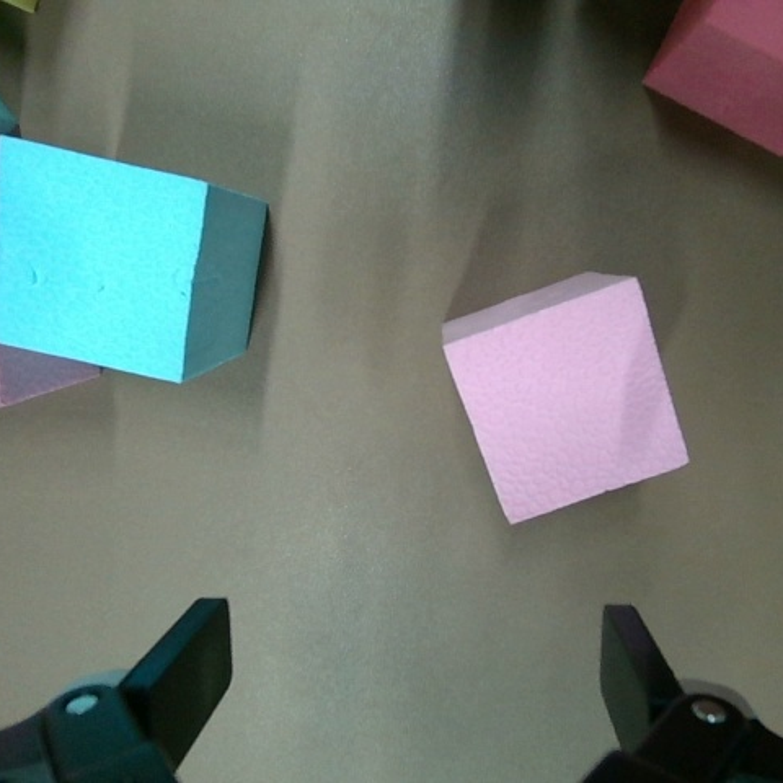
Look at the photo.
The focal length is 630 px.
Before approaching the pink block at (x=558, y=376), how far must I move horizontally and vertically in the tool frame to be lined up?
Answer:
right by 1.6 in and up by 2.6 in
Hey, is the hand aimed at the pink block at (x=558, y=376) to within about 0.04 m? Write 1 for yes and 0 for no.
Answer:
0
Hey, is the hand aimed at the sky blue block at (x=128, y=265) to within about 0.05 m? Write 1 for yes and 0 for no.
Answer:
0
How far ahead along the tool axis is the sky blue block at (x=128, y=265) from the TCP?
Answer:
1.0 in
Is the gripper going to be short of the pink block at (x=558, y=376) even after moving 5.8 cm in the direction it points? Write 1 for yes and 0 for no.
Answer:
0
